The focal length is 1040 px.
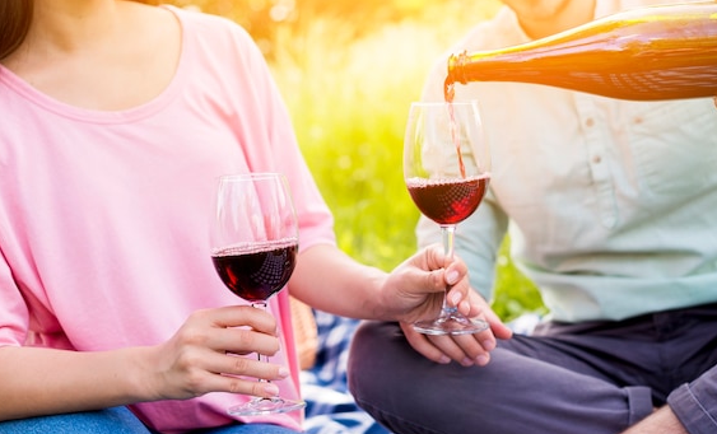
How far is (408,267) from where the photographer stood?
6.78 ft

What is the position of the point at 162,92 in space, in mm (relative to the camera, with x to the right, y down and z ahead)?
(-412, -263, 2183)

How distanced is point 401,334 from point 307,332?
1.15 m

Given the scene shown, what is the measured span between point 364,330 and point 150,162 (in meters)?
0.69

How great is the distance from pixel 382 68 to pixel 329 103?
1.75 ft

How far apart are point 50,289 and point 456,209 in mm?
810

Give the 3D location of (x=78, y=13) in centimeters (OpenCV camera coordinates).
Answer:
(-59, -43, 220)

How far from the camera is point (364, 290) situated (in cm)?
218

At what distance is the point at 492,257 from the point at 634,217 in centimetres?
41

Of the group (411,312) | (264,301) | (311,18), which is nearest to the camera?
(264,301)

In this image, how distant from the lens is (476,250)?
269 centimetres

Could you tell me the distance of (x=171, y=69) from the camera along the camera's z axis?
225 centimetres

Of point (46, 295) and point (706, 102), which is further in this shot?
point (706, 102)

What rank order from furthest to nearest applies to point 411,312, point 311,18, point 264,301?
1. point 311,18
2. point 411,312
3. point 264,301

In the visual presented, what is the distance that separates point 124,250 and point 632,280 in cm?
122

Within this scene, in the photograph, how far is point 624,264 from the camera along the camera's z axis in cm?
253

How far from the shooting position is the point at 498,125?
104 inches

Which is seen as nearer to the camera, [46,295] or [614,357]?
[46,295]

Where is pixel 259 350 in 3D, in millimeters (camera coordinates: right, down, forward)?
(-163, 220, 1707)

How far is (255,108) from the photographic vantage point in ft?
7.53

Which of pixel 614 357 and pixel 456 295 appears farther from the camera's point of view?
pixel 614 357

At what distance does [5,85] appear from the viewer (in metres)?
2.08

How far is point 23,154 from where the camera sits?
2025 mm
